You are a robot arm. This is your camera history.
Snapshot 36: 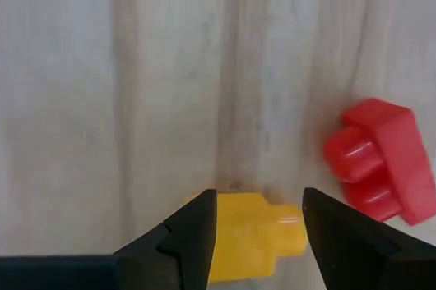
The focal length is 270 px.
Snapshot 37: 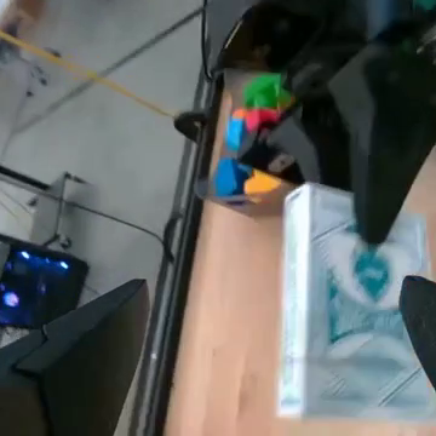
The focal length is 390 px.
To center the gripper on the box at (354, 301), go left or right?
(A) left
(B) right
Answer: (B) right
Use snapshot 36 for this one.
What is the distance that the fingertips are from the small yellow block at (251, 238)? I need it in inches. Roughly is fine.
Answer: 1 inch
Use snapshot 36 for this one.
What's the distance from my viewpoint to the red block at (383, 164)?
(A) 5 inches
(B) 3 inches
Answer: (A) 5 inches
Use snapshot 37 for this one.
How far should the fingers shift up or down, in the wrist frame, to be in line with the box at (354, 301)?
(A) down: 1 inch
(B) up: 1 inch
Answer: (A) down: 1 inch
